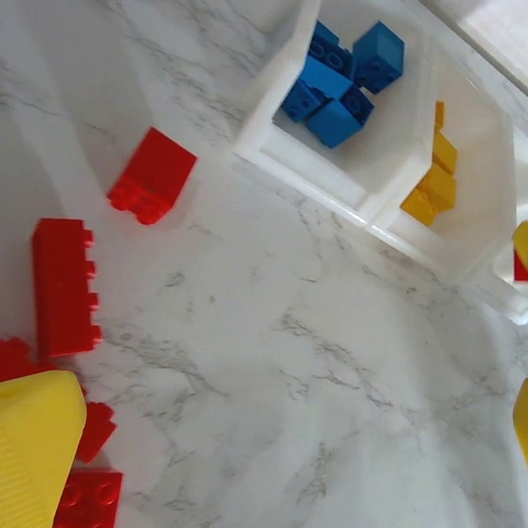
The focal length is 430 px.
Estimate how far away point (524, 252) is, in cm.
26.1
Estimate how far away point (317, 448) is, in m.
0.295
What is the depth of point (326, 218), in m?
0.351
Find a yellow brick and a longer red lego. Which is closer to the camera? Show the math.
Yellow brick: at (443, 151), depth ≈ 42.1 cm
Longer red lego: at (67, 332), depth ≈ 19.1 cm
Comparison: 19.1 < 42.1
Closer: longer red lego
